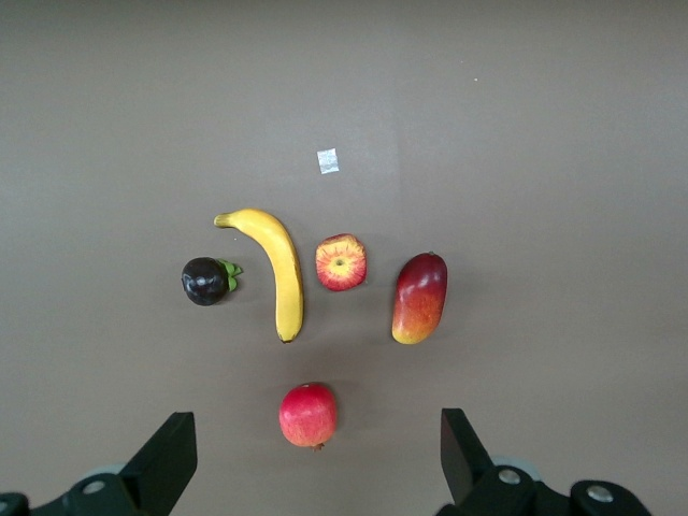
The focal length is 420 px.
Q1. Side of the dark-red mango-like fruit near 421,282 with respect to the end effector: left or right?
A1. right

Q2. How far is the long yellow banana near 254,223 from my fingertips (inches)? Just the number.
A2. 15.6

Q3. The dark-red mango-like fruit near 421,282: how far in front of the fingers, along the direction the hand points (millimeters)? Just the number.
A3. 349

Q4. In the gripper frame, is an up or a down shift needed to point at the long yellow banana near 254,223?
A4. up

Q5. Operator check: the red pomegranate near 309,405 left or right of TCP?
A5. left

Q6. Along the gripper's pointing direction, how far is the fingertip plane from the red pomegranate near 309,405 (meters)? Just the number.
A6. 0.355

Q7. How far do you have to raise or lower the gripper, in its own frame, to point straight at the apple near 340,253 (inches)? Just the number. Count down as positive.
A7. -1.7

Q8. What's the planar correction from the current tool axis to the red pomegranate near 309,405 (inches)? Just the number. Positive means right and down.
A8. [-1.5, 6.0]

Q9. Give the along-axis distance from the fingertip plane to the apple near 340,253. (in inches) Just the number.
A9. 13.5

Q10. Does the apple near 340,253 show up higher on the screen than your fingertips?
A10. yes

